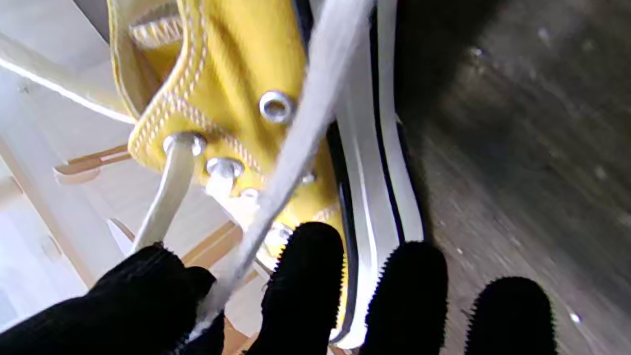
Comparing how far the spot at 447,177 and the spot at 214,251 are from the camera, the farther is the spot at 214,251.
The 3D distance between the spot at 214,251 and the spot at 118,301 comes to 336 millimetres.
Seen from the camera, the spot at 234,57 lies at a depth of 94 millimetres.
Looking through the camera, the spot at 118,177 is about 431 millimetres away.
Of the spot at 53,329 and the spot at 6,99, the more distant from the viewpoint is the spot at 6,99.
